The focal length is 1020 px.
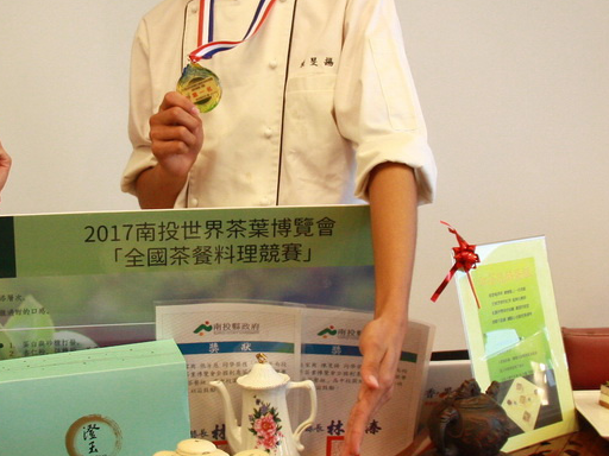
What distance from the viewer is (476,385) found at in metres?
1.46

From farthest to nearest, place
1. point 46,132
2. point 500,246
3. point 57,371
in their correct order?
point 46,132, point 500,246, point 57,371

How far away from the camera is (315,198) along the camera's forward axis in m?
1.82

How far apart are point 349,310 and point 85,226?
1.33 ft

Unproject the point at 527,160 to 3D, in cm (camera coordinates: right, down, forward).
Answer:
(81, -25, 384)

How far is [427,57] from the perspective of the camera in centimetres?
371

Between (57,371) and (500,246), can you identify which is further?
(500,246)

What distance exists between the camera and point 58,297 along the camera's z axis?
1.42 m

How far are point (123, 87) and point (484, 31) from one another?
1.31 m

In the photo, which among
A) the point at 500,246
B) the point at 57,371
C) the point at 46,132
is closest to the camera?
the point at 57,371

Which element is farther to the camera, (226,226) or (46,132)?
(46,132)

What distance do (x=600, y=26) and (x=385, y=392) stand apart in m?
2.74

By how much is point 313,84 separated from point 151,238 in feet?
1.62

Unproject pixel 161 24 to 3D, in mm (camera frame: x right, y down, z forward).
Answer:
(-280, -399, 1968)

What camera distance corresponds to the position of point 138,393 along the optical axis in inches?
52.3

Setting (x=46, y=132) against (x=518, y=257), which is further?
(x=46, y=132)

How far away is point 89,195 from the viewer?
3.56 metres

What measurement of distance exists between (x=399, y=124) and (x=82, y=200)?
2.13 metres

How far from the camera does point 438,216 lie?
382cm

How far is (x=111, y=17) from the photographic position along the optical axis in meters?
3.48

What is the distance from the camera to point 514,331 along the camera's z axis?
157cm

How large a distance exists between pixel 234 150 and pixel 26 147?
1.87 m

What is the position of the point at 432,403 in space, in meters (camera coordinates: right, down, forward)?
(0.19, 0.27, 1.60)
